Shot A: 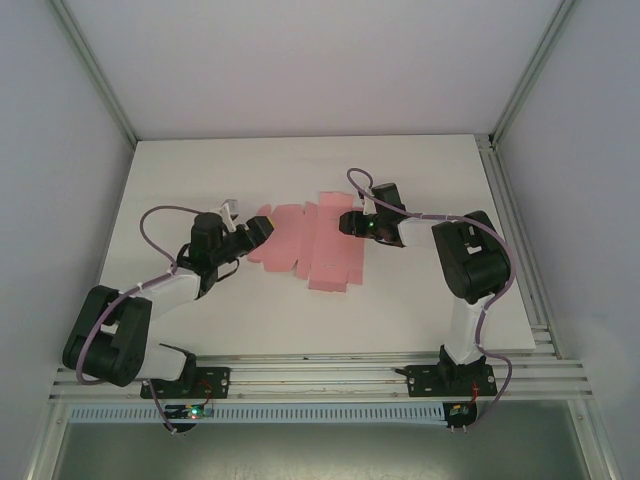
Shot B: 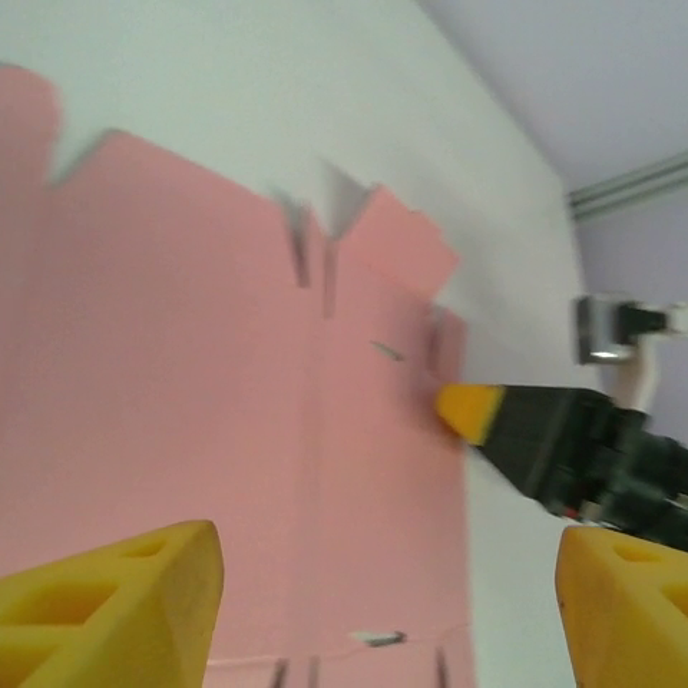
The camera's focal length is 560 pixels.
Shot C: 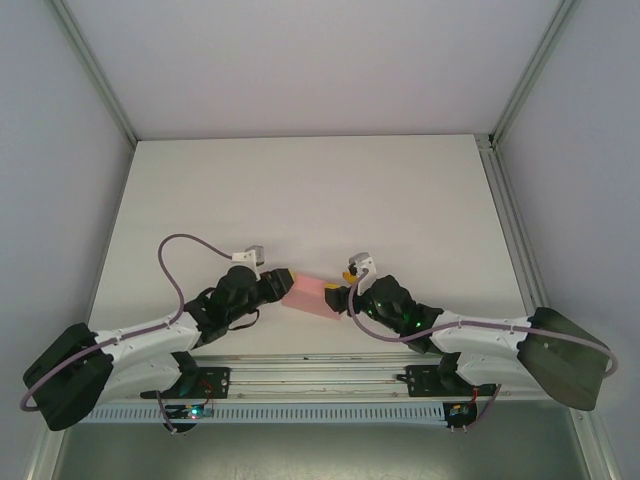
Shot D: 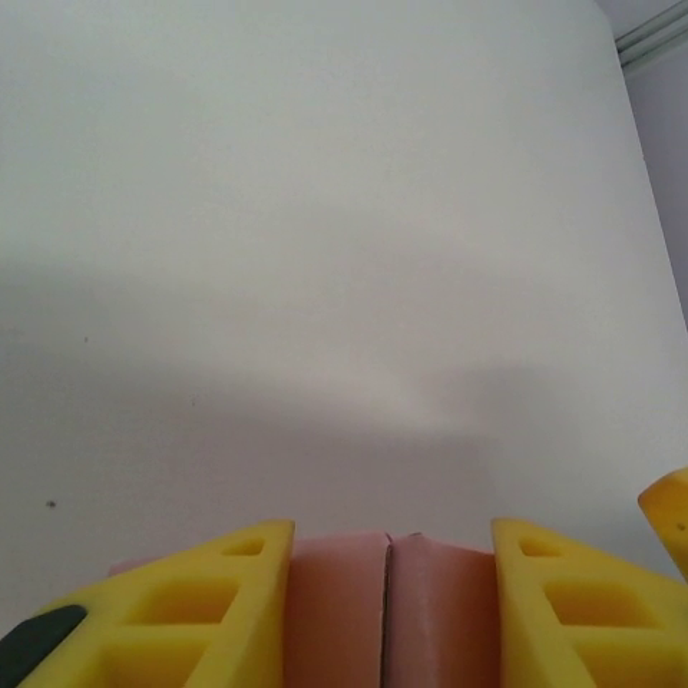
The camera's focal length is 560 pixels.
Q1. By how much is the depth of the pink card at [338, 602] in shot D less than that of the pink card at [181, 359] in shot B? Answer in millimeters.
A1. 131mm

